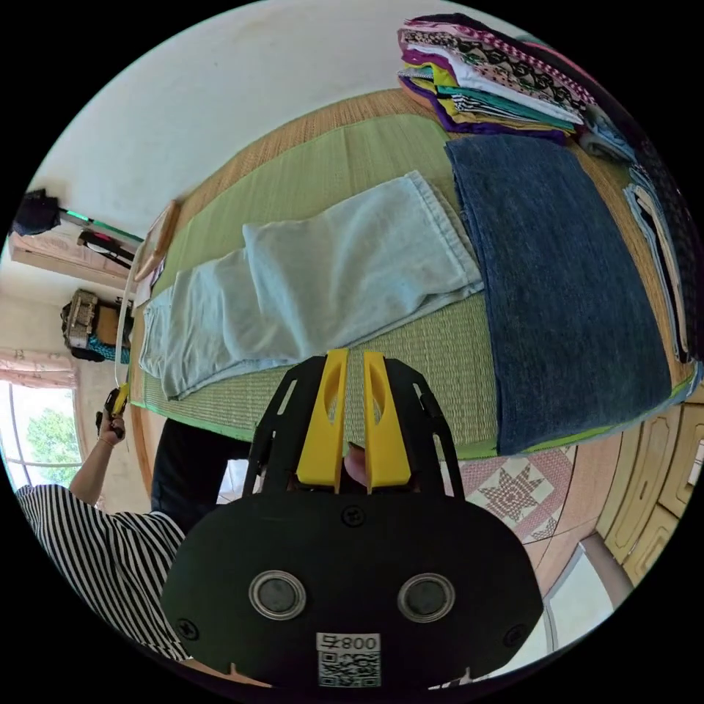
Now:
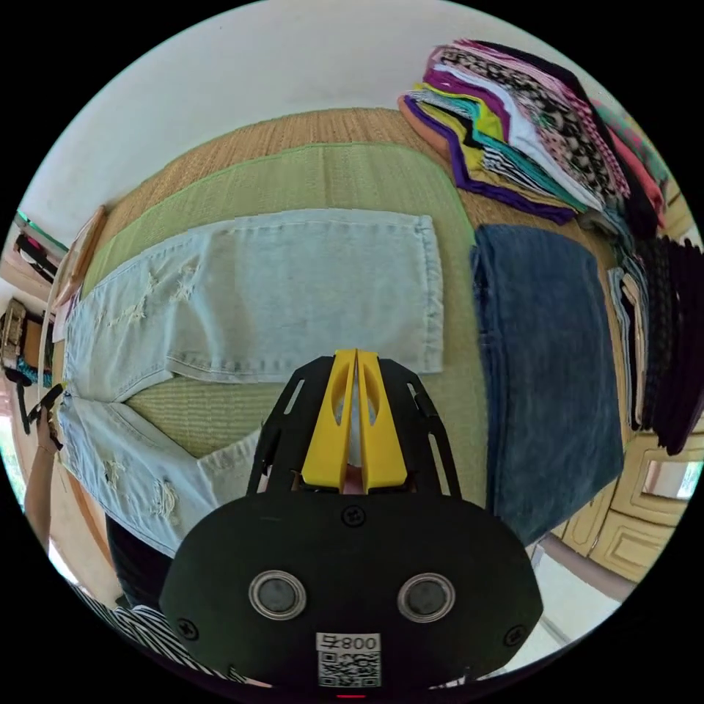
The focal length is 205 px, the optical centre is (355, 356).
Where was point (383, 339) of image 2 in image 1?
[385, 235]
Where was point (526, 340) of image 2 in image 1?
[491, 209]
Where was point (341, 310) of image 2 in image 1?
[357, 224]
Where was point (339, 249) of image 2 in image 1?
[357, 191]
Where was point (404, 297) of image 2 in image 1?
[400, 209]
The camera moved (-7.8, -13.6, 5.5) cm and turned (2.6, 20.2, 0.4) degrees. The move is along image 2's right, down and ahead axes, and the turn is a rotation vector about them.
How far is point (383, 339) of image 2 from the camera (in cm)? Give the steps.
In image 1: (385, 235)
Lens distortion: too large to triangulate
Depth: about 20.2 cm
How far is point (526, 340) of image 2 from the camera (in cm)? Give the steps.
In image 1: (491, 209)
Lens distortion: too large to triangulate
Depth: about 15.1 cm
